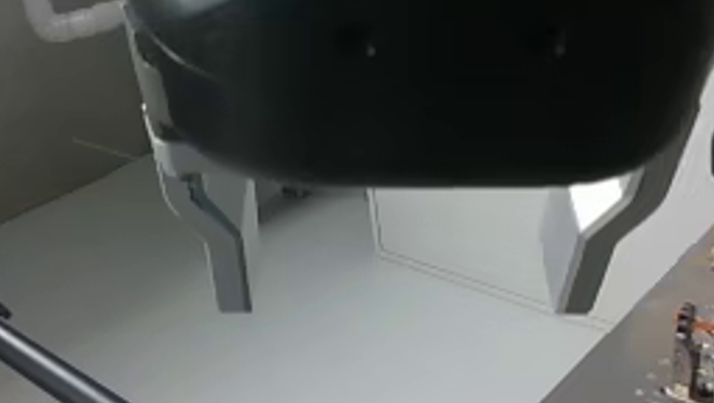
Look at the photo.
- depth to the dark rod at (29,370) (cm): 73.9
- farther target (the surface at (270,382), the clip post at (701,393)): surface at (270,382)
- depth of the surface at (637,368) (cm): 60.7
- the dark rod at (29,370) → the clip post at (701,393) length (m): 0.566
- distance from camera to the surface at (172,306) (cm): 203.5
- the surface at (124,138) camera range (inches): 109.9
